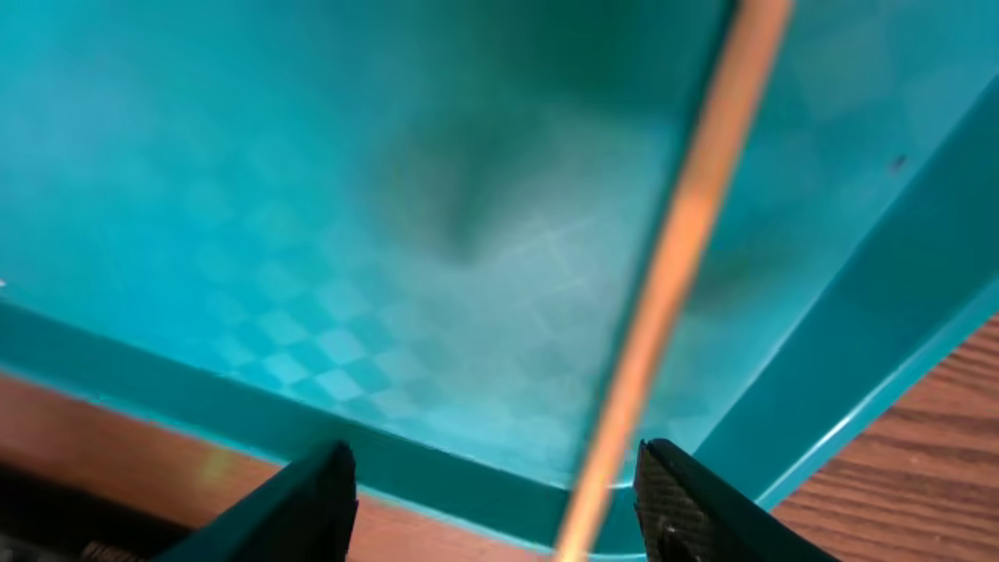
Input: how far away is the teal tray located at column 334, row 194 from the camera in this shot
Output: 11cm
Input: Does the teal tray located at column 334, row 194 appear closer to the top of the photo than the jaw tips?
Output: yes
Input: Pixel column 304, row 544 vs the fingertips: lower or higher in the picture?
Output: lower
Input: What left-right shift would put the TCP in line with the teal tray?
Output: 4cm left
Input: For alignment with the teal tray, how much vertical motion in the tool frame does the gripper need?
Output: 4cm up
